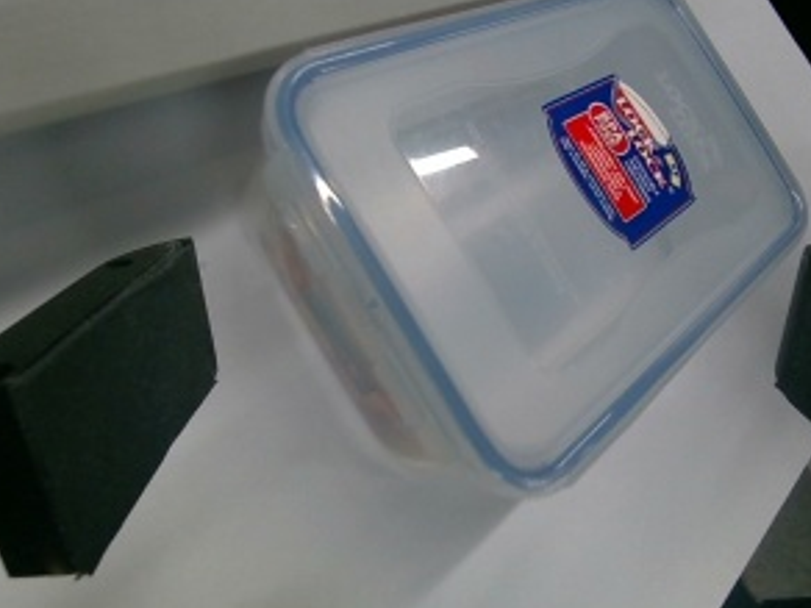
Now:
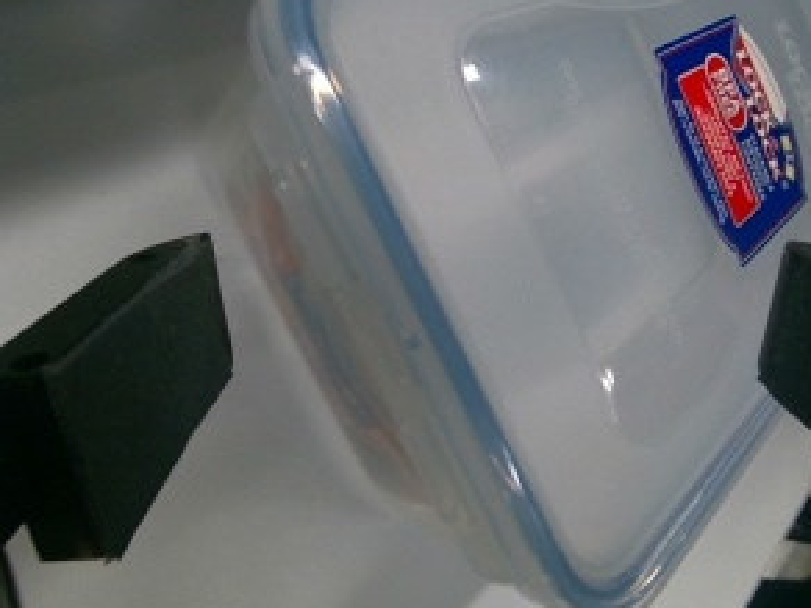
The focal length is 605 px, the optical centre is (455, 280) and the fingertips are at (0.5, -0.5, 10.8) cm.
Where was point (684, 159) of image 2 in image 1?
[573, 179]
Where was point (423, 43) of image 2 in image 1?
[371, 125]
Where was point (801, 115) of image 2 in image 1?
[685, 138]
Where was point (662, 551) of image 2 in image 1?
[580, 449]
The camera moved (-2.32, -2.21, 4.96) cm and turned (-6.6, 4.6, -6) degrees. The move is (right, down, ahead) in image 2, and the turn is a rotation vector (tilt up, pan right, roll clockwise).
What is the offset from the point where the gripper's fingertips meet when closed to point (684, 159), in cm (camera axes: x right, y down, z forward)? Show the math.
Match in image 1: (573, 179)
Lens distortion: small
With the camera's turn undone = (573, 179) rotated by (6.6, -4.6, 6) degrees = (539, 118)
Shift in x = 539 - 684 = -145 px
Pixels from centre = 539 - 455 = 84 px
Depth = (focal length * move right - pixels from centre * move ahead) / shift = (605 * (-2.32) - 84 * 4.96) / (-145) = (-1403.6 - 416.64) / (-145) = -1820.24 / (-145) = 12.6 cm
Right of the camera = (x - centre x) * depth / focal length = (684 - 455) * 12.6 / 605 = 4.8 cm
Down from the camera = (y - centre y) * depth / focal length = (159 - 280) * 12.6 / 605 = -2.5 cm
Offset = (right, down, depth) - fingertips = (4.8, -2.5, 12.6) - (0.5, -0.5, 10.8) = (4.3, -2.0, 1.8) cm
Would the fingertips close on that exact spot? no
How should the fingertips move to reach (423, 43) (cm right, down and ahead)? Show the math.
Match in image 1: (371, 125)
Lens distortion: small
With the camera's turn undone = (371, 125) rotated by (6.6, -4.6, 6) degrees = (338, 34)
Shift in x = 338 - 423 = -85 px
Pixels from centre = 338 - 455 = -117 px
Depth = (focal length * move right - pixels from centre * move ahead) / shift = (605 * (-2.32) - (-117) * 4.96) / (-85) = (-1403.6 - (-580.32)) / (-85) = -823.28 / (-85) = 9.7 cm
Right of the camera = (x - centre x) * depth / focal length = (423 - 455) * 9.7 / 605 = -0.5 cm
Down from the camera = (y - centre y) * depth / focal length = (43 - 280) * 9.7 / 605 = -3.8 cm
Offset = (right, down, depth) - fingertips = (-0.5, -3.8, 9.7) - (0.5, -0.5, 10.8) = (-1.0, -3.3, -1.1) cm
Would the fingertips close on that exact spot? no
